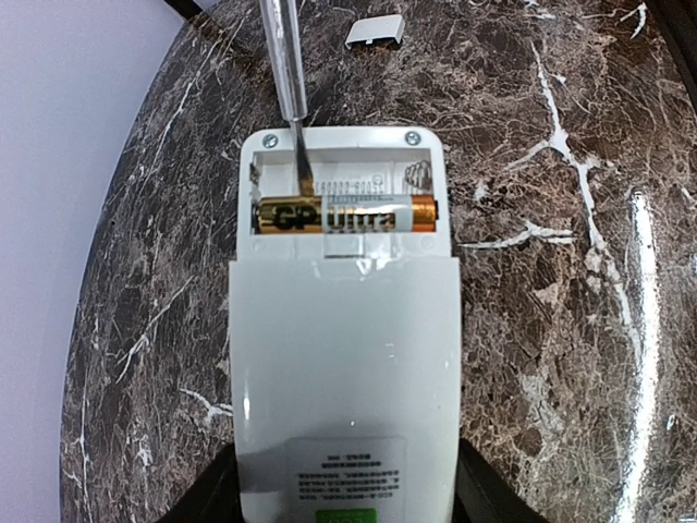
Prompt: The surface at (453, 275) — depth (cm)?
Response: I'd estimate 8.3 centimetres.

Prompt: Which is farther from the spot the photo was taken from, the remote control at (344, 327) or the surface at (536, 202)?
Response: I'd go with the surface at (536, 202).

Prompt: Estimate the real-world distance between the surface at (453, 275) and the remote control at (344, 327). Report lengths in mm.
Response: 28 millimetres or so.

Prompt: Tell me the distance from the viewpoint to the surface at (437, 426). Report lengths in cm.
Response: Approximately 7.9 centimetres.

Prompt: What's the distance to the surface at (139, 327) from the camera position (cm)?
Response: 36.0 centimetres.

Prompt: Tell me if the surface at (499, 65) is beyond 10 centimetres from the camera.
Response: yes

